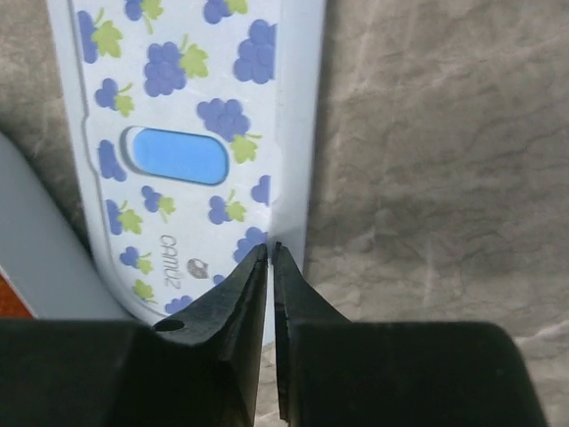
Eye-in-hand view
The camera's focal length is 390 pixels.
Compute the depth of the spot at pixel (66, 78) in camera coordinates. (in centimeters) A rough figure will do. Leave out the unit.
15
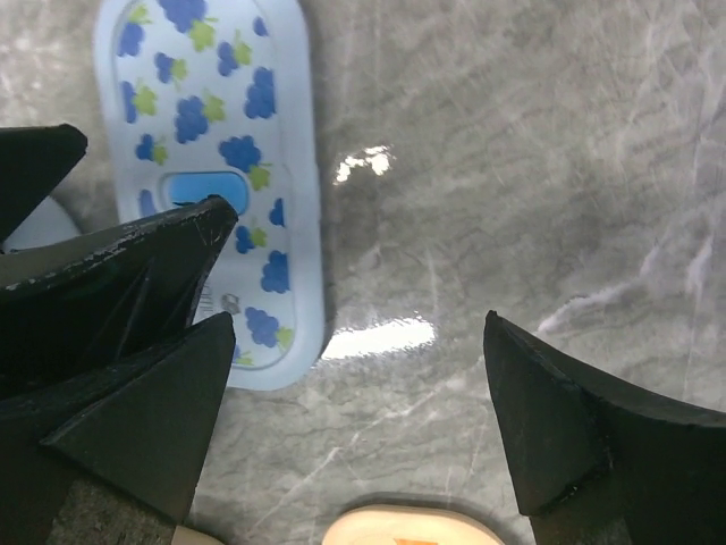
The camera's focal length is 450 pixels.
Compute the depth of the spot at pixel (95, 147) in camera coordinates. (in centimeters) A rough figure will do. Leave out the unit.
22
